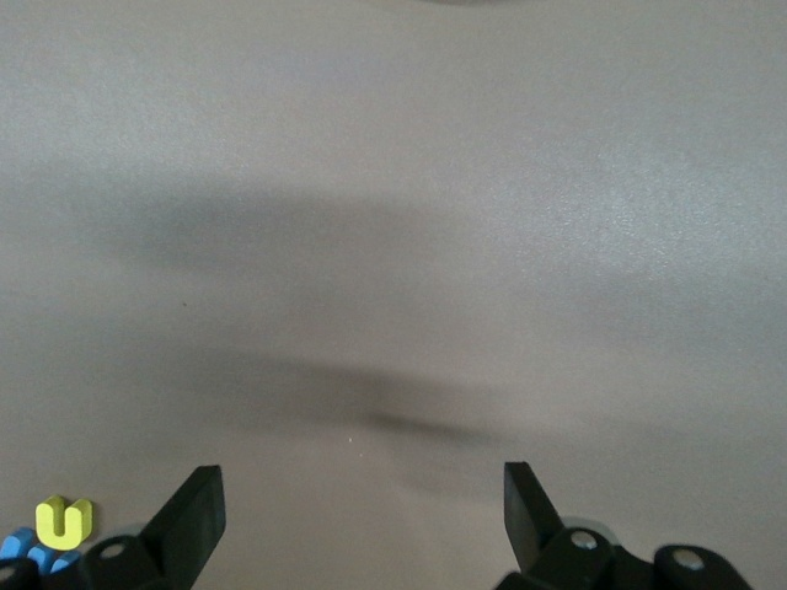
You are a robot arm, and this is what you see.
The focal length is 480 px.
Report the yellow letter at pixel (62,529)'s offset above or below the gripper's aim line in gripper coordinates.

Down by 6.5 centimeters.

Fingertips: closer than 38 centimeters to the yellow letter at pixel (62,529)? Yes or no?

Yes.

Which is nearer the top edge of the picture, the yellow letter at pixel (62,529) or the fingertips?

The fingertips.

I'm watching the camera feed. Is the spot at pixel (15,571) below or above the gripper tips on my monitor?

Below.

